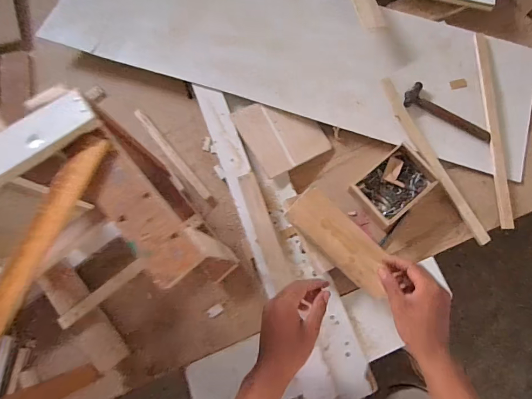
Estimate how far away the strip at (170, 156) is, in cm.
70.7
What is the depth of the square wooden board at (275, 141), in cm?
70.4
